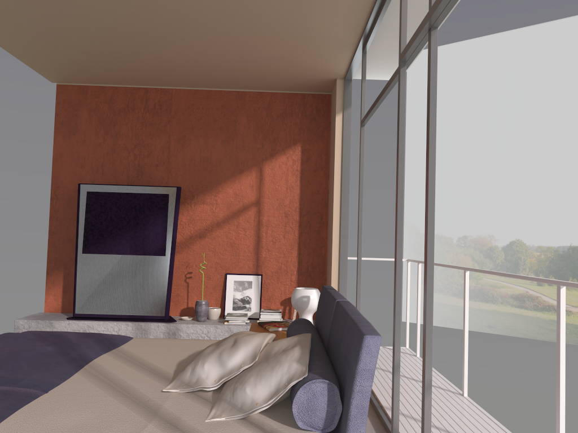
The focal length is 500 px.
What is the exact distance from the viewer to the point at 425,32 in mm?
2650

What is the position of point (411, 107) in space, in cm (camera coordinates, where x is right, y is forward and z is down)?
(576, 2361, -515)

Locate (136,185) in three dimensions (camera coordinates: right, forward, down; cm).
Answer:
(-181, 592, -37)

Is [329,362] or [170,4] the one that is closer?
[329,362]

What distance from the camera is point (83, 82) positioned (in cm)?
629

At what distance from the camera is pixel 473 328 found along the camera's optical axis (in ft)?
69.6

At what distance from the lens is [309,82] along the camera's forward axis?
5990 mm

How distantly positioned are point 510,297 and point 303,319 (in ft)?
64.2

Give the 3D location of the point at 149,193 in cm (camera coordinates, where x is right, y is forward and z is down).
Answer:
(-164, 590, -28)

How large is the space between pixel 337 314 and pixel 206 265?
4.07 metres

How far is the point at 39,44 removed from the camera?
16.6 feet

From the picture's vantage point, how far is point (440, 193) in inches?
885

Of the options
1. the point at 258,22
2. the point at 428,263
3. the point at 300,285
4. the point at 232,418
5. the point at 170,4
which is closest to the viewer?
the point at 232,418

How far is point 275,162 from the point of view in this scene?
6347 millimetres

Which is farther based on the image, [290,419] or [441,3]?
[441,3]

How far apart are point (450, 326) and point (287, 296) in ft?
57.5

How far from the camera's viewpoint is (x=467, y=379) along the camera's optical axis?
392 cm

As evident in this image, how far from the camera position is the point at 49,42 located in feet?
16.4

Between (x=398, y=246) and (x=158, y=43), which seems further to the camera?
(x=158, y=43)

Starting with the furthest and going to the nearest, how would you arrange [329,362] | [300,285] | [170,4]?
[300,285] → [170,4] → [329,362]

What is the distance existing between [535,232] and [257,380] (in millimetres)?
20519

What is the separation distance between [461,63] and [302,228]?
62.0ft

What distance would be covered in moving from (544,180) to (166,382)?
20649mm
